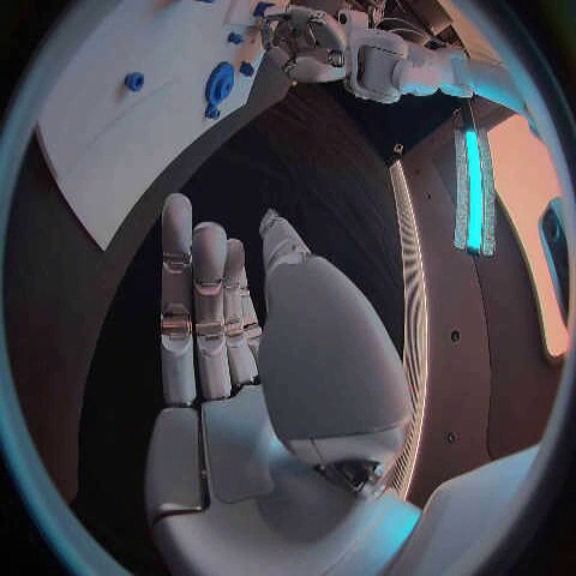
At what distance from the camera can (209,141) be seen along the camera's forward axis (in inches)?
10.39

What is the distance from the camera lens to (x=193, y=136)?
0.20 meters

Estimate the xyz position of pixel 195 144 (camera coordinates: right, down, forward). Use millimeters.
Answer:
(-159, -206, 222)

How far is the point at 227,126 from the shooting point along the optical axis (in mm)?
297

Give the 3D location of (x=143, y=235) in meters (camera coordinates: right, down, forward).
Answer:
(-0.238, -0.071, 0.209)

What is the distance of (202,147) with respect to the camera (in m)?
0.25

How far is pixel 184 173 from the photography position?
24.6 centimetres

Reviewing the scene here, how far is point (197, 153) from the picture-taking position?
0.25 meters

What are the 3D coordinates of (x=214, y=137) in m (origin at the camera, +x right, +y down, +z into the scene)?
(-0.149, -0.259, 0.273)

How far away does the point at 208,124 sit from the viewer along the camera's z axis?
8.34 inches

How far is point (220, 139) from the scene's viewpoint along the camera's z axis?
0.31 m

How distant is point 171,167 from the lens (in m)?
0.19
